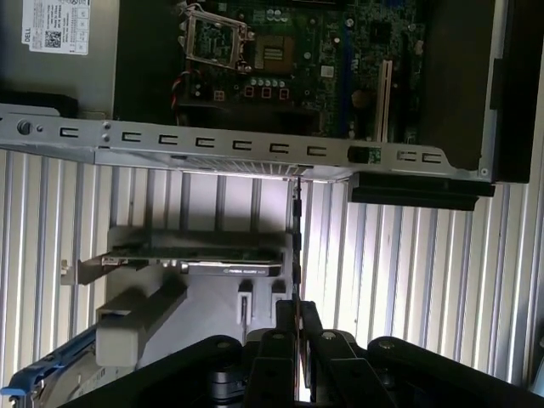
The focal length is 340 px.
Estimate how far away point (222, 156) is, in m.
0.201
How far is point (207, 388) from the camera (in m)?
0.105
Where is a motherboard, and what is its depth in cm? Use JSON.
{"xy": [307, 68], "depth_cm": 35.2}
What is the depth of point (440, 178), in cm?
21.6
